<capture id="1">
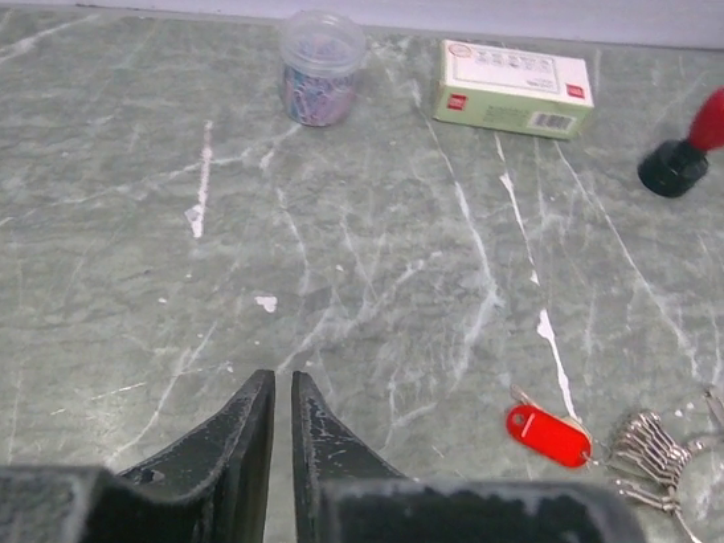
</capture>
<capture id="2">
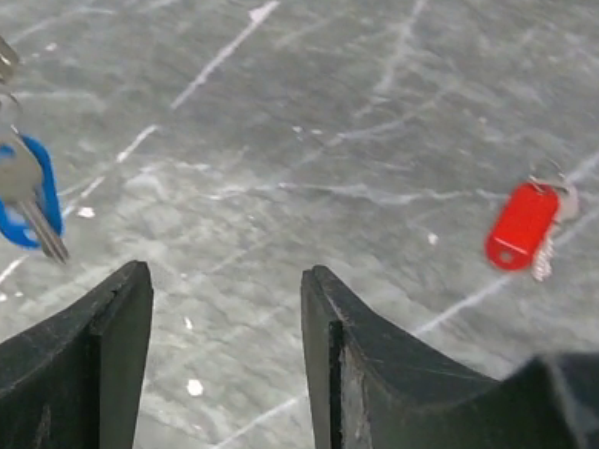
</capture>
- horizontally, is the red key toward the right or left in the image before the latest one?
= right
